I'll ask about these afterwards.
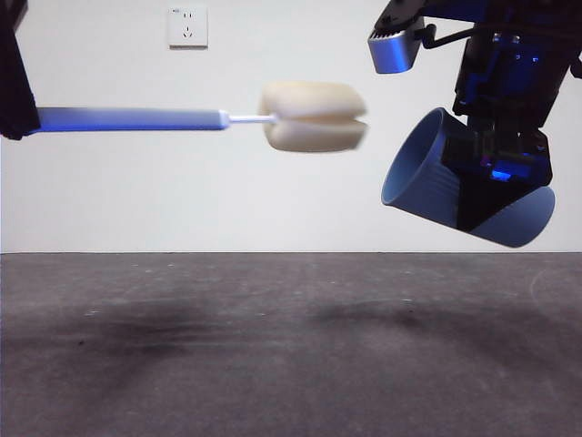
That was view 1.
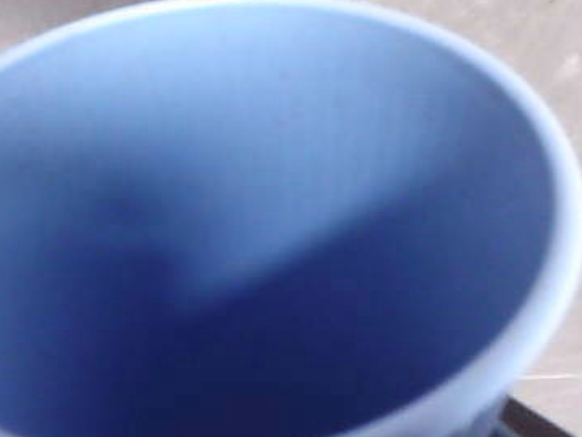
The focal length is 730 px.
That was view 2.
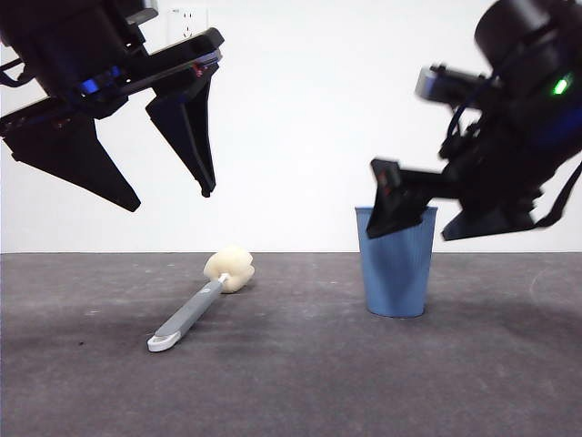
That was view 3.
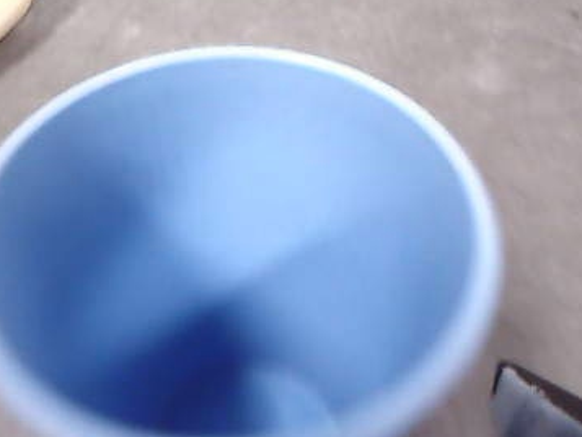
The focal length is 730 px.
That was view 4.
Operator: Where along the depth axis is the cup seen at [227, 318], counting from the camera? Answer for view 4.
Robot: 18.1 cm
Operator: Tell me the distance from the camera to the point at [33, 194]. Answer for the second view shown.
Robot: 10.8 cm
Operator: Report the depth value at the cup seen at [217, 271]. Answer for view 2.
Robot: 13.5 cm
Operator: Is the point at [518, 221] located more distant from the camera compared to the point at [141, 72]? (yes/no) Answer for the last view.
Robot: yes
